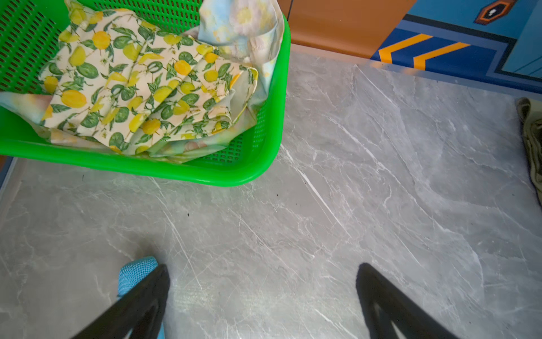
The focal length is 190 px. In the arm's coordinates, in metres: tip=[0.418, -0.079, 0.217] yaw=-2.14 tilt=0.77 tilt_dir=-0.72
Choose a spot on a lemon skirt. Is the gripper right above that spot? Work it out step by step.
Lemon skirt: pixel (141, 87)
Where the gripper would land: (245, 242)
Gap right in the image: about -0.138 m
Gap up in the image: about 0.177 m
Image right, in the arm's axes = (cos(yaw), sin(yaw)) = (cos(-2.14), sin(-2.14)) = (-0.539, -0.842)
Image up, in the arm's axes = (-sin(yaw), cos(yaw)) = (0.842, -0.539)
Move = gap right * image right + gap up * image up = -0.138 * (-0.539, -0.842) + 0.177 * (0.842, -0.539) = (0.223, 0.021) m
New position = tip + move = (0.418, -0.079) + (0.223, 0.021) = (0.641, -0.058) m
Distance to move = sqrt(0.223^2 + 0.021^2) = 0.224 m
Lined up (within 0.02 m)? 0.224 >= 0.02, so no
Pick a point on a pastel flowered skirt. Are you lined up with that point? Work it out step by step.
Pastel flowered skirt: pixel (243, 23)
Where the gripper would land: (245, 242)
Gap right in the image: about -0.015 m
Gap up in the image: about 0.292 m
Image right, in the arm's axes = (cos(yaw), sin(yaw)) = (cos(-2.14), sin(-2.14)) = (-0.539, -0.842)
Image up, in the arm's axes = (-sin(yaw), cos(yaw)) = (0.842, -0.539)
Move = gap right * image right + gap up * image up = -0.015 * (-0.539, -0.842) + 0.292 * (0.842, -0.539) = (0.254, -0.145) m
New position = tip + move = (0.418, -0.079) + (0.254, -0.145) = (0.672, -0.224) m
Distance to move = sqrt(0.254^2 + (-0.145)^2) = 0.292 m
Lined up (within 0.02 m)? 0.292 >= 0.02, so no
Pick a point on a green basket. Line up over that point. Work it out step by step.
Green basket: pixel (275, 123)
Where the gripper would land: (245, 242)
Gap right in the image: about 0.029 m
Gap up in the image: about 0.133 m
Image right, in the arm's axes = (cos(yaw), sin(yaw)) = (cos(-2.14), sin(-2.14)) = (-0.539, -0.842)
Image up, in the arm's axes = (-sin(yaw), cos(yaw)) = (0.842, -0.539)
Move = gap right * image right + gap up * image up = 0.029 * (-0.539, -0.842) + 0.133 * (0.842, -0.539) = (0.096, -0.096) m
New position = tip + move = (0.418, -0.079) + (0.096, -0.096) = (0.514, -0.175) m
Distance to move = sqrt(0.096^2 + (-0.096)^2) = 0.136 m
Already lined up (within 0.02 m)? 0.136 >= 0.02, so no
